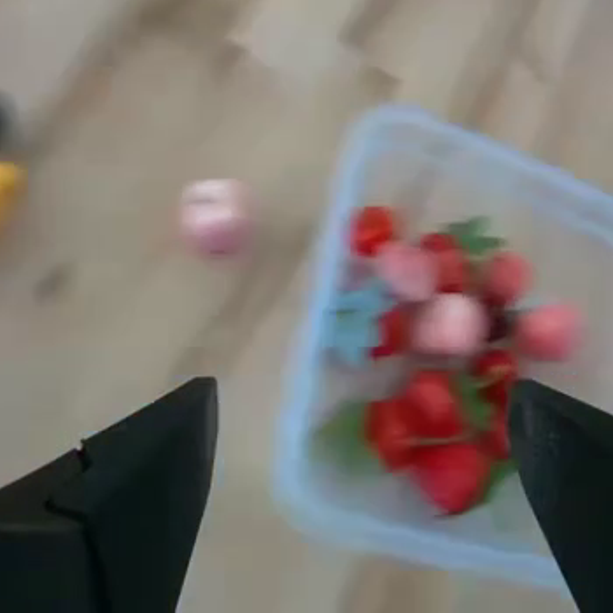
required jaw opening for the red strawberry at (x=450, y=465) ... 3.1 cm
estimated depth of the red strawberry at (x=450, y=465) ... 24.4 cm
